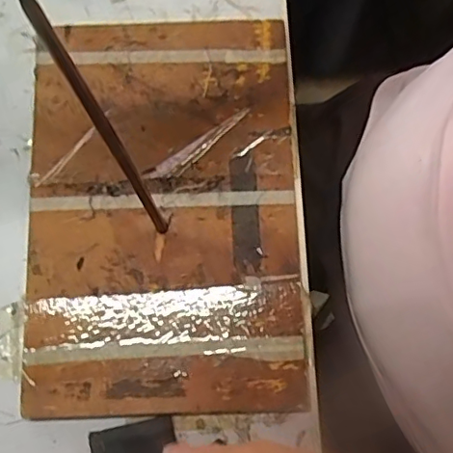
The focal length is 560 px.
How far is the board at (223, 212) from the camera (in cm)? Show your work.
Endpoints: (165, 23), (165, 413)
Real size ≈ 26.3 cm
Apparent size = 413 - 23 = 390 px
Distance = focal length × real size / apparent size = 560 × 26.3 / 390 = 37.8 cm
